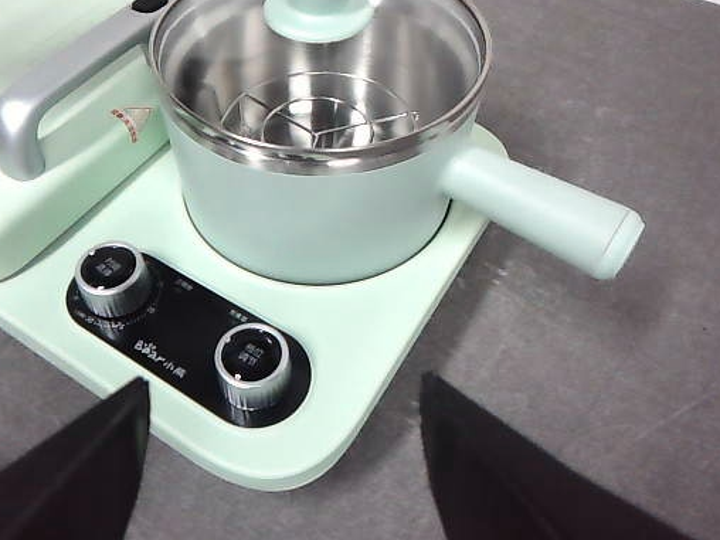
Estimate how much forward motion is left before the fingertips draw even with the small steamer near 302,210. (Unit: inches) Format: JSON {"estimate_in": 6.4}
